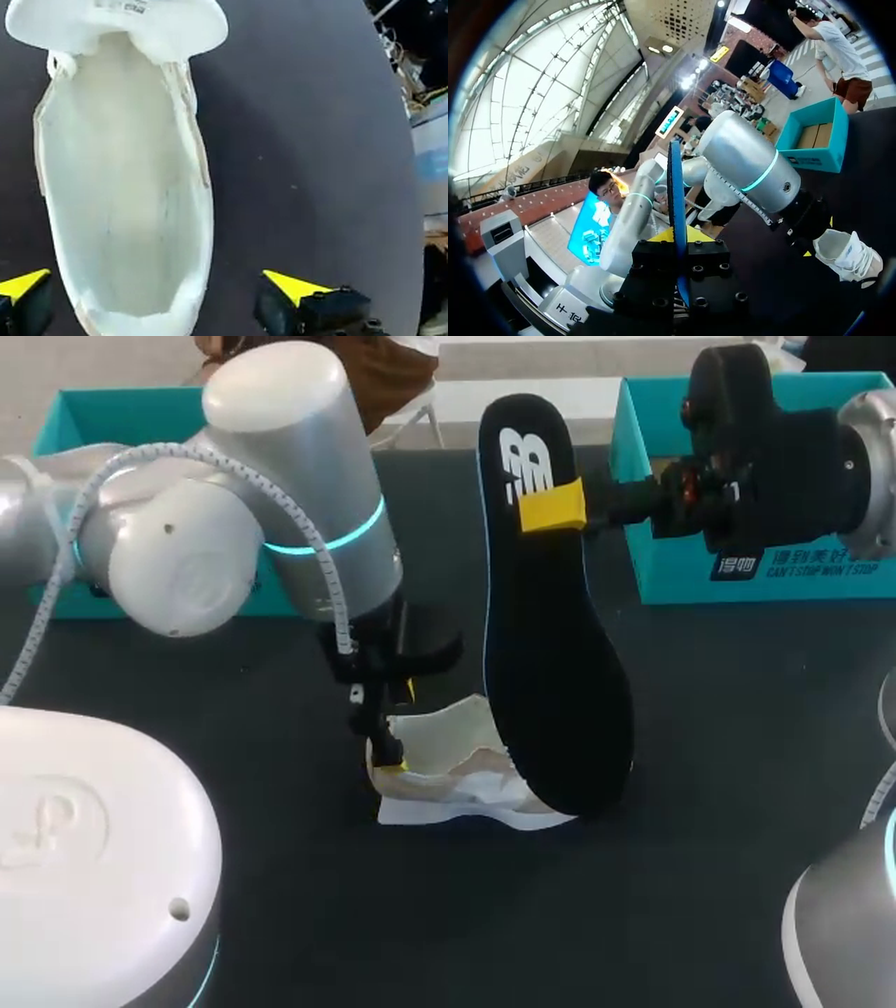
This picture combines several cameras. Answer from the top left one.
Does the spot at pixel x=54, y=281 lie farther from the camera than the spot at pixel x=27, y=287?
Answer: yes
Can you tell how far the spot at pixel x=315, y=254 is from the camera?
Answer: 0.261 m
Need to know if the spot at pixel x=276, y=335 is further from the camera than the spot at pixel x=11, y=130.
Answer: no
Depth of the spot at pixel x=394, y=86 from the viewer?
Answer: 0.357 m
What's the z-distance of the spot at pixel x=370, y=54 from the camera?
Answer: 0.353 m
